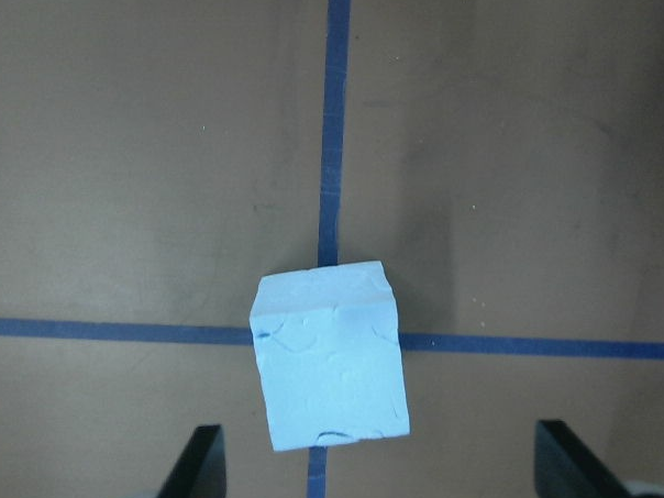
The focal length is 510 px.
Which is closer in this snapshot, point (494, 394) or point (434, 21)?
point (434, 21)

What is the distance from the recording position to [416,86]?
9.32 inches

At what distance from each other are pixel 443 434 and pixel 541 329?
0.079 metres

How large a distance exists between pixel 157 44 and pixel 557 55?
0.599 feet

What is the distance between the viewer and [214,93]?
0.237 m

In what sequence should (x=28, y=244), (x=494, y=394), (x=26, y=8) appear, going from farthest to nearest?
(x=494, y=394) > (x=28, y=244) > (x=26, y=8)

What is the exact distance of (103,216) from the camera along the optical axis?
250 millimetres

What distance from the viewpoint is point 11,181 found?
0.246 meters

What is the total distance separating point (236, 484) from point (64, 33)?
246 millimetres

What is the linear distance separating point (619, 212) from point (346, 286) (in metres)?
0.144

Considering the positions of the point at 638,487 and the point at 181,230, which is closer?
the point at 181,230

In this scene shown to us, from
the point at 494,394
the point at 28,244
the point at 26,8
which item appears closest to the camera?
the point at 26,8

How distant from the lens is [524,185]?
0.249 meters

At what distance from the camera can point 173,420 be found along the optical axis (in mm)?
278

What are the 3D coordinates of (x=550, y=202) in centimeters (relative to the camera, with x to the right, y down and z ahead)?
(10.8, -2.3, 25.1)

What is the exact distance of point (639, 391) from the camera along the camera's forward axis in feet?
0.912

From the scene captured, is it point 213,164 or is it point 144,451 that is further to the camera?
point 144,451

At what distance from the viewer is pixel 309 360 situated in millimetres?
206

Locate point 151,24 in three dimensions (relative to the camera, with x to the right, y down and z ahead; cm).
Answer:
(-8.1, -10.0, 22.9)

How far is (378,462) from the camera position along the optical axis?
28.7 cm

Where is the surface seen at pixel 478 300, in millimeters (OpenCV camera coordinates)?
(76, 27, 264)

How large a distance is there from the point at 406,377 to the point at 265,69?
6.74 inches

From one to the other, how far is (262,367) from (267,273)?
6.3 centimetres
